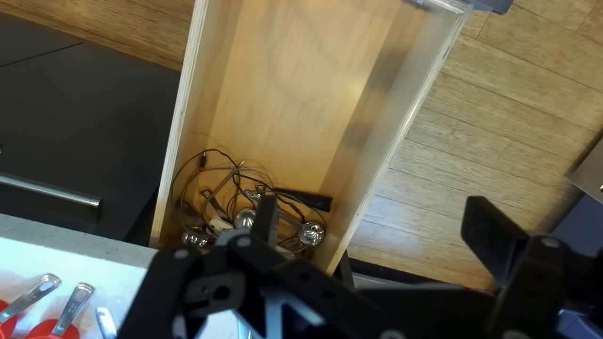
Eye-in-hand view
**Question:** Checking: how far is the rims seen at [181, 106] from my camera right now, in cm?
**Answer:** 38 cm

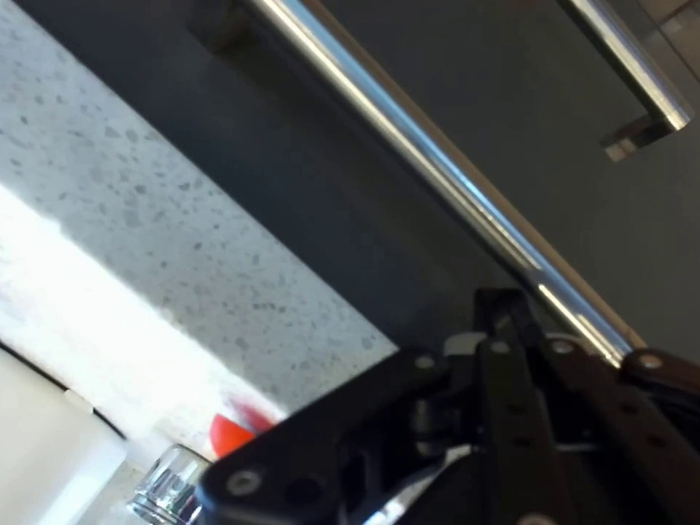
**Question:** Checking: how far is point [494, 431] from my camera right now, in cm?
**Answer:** 9 cm

